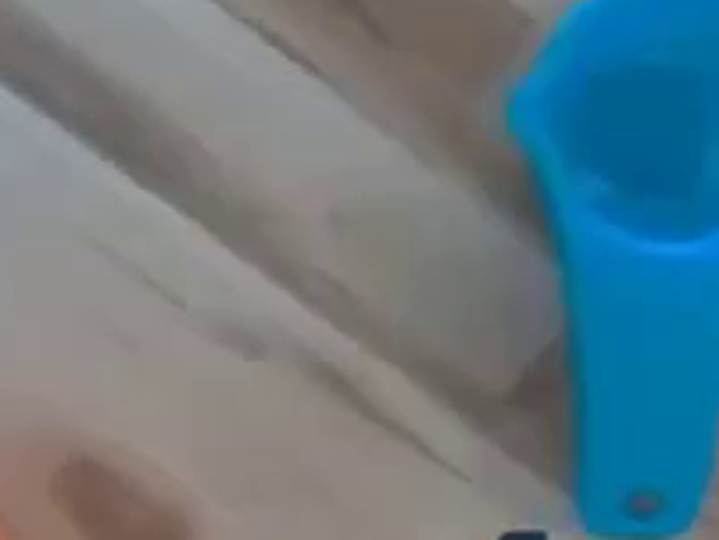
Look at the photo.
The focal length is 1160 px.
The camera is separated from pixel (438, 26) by 11 inches.
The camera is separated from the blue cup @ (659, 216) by 10 inches.
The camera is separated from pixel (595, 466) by 11 inches.
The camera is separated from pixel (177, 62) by 11 inches.
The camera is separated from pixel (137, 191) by 11 inches.
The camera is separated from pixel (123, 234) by 11 inches.
